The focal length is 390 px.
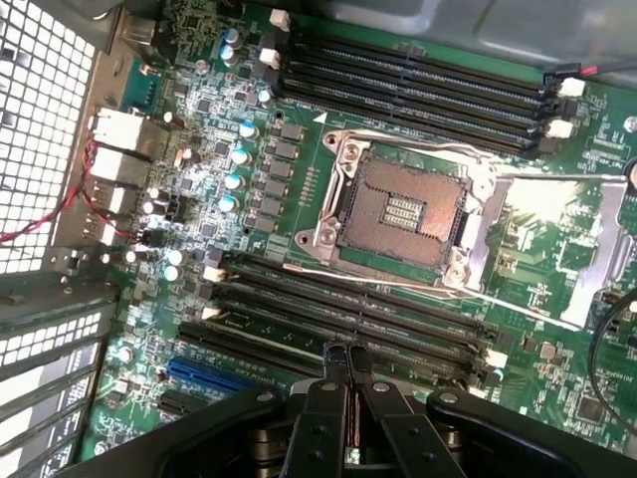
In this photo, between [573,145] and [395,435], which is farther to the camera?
[573,145]

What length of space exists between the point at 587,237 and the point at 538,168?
4.3cm

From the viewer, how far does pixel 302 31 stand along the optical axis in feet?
0.686

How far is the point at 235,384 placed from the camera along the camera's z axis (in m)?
0.209

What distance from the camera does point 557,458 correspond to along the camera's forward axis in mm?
77

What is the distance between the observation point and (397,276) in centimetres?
20.8

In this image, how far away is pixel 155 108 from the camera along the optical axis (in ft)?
0.726

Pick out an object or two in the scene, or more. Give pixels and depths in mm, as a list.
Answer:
- open processor socket (404,208): 207 mm

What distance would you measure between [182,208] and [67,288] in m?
0.071

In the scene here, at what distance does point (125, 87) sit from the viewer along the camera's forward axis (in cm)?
21.0

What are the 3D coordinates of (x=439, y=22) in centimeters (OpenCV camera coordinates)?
(6.0, -10.8, 19.1)

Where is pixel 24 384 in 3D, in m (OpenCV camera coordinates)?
(-0.132, 0.063, 0.174)

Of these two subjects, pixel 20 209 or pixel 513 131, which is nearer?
pixel 20 209

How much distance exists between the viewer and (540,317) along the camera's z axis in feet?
0.653

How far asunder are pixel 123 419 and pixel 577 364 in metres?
0.251

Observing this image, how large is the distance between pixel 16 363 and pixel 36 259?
0.049 m

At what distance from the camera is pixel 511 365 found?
203 mm

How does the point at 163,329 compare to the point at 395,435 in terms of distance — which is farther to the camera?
the point at 163,329
